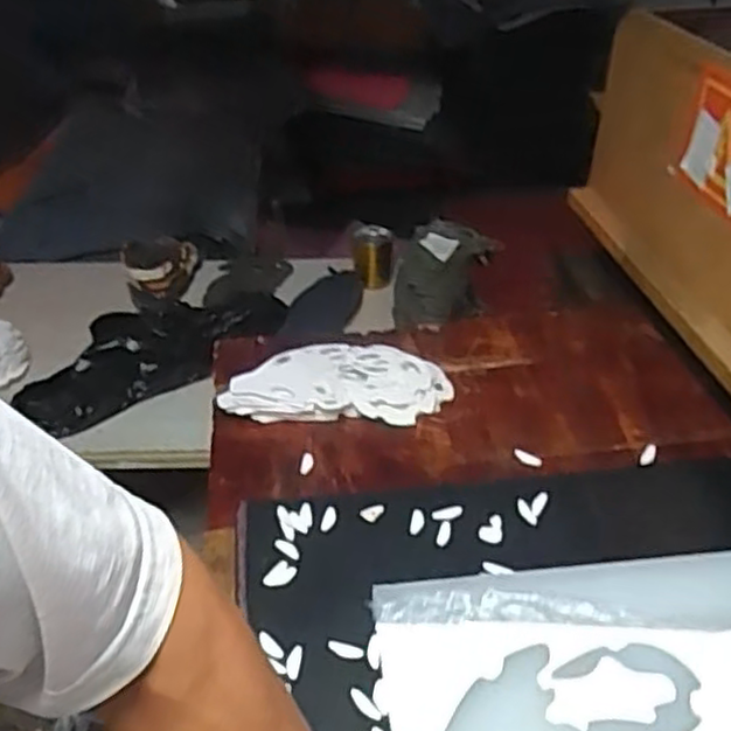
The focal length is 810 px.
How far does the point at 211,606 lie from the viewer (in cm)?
36.8

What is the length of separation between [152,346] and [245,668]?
94.4cm

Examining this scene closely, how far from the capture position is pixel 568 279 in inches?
49.06

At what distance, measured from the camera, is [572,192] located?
118.6 centimetres

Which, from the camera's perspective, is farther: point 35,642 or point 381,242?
point 381,242

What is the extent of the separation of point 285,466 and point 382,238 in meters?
0.67

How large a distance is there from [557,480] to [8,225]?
1.75 metres

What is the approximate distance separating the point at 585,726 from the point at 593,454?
13.48 inches

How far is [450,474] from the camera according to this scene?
846 mm

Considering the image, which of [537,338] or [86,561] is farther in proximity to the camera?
[537,338]

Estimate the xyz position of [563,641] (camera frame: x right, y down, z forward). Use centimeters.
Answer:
(15.6, 21.9, 63.6)

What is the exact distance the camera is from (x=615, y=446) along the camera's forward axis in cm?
87.3

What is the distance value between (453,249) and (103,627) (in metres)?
0.97

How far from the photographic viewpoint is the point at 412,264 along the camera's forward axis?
1.22m

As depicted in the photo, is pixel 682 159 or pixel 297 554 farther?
pixel 682 159

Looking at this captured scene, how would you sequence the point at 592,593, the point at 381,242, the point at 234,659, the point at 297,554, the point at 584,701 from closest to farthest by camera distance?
the point at 234,659, the point at 584,701, the point at 592,593, the point at 297,554, the point at 381,242

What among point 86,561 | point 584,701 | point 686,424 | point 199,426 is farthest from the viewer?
point 199,426

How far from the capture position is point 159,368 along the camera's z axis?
1212 mm

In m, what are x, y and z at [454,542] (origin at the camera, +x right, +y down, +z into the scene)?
(0.085, 0.171, 0.773)

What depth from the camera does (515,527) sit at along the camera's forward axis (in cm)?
77.8

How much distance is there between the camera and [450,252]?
4.014 feet

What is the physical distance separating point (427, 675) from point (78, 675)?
367 mm

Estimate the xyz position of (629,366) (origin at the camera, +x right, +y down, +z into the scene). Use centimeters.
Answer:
(31.8, 0.2, 98.4)
